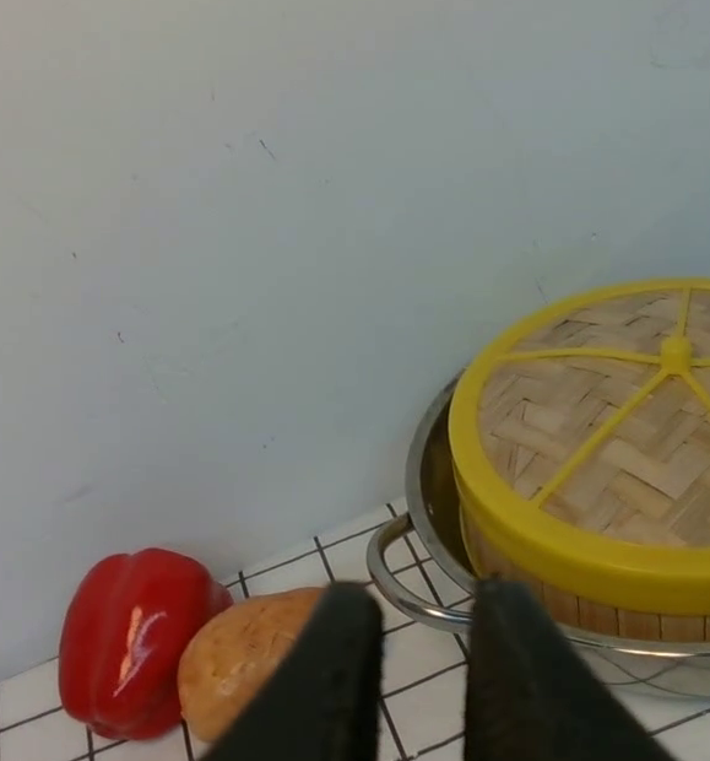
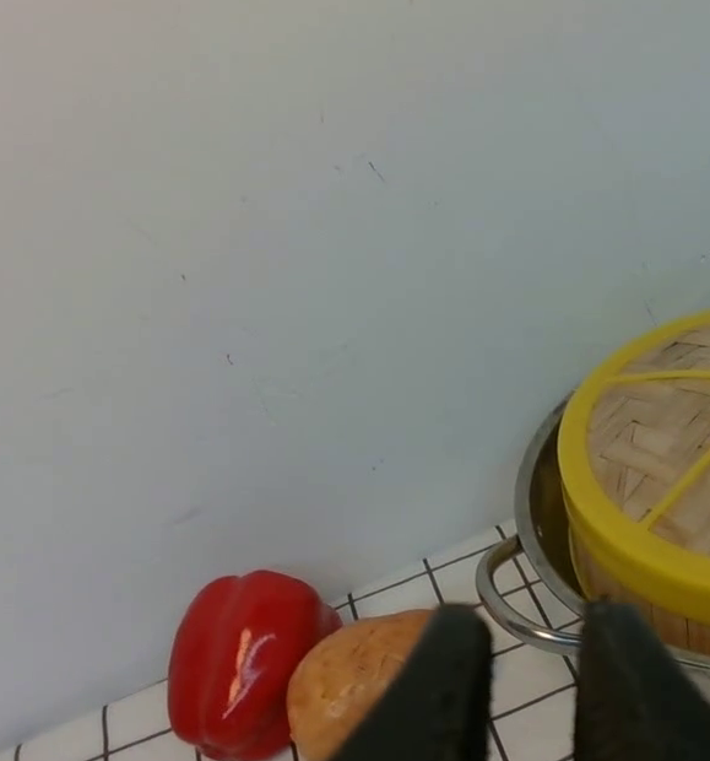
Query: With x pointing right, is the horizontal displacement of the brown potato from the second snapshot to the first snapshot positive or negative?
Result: negative
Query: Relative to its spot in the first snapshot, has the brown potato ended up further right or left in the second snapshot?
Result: right
